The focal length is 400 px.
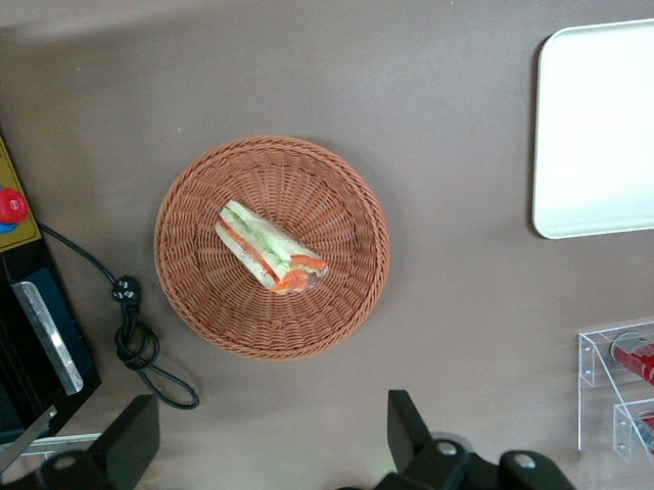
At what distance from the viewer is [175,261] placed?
510 millimetres

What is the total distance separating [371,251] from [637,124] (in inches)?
15.13

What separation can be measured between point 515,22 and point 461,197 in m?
0.219

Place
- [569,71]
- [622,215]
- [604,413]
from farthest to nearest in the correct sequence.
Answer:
[604,413]
[622,215]
[569,71]

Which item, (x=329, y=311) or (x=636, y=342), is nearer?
(x=329, y=311)

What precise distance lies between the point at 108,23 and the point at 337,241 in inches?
15.05

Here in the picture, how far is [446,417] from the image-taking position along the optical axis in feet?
2.055

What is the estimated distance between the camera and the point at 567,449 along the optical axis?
64.8 cm

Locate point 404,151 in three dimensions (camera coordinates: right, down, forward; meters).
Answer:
(0.097, -0.129, 0.518)

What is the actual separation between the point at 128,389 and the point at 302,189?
1.334ft

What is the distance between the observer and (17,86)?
48.5 centimetres

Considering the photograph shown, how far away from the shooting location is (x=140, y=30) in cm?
47.3

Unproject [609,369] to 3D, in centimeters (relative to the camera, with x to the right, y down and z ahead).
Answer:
(43.4, 18.5, 61.1)

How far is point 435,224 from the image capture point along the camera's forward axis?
1.788 feet

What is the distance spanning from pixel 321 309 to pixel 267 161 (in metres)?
0.214

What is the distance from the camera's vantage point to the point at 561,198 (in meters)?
0.536

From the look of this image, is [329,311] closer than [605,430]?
Yes

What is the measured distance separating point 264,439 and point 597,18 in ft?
2.431

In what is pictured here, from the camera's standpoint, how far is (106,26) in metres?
0.471

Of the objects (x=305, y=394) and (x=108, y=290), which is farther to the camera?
(x=305, y=394)

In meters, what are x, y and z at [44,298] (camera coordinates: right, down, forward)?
(-0.360, 0.061, 0.497)

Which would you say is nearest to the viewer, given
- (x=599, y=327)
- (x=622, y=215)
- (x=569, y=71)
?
(x=569, y=71)

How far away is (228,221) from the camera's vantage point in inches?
19.44
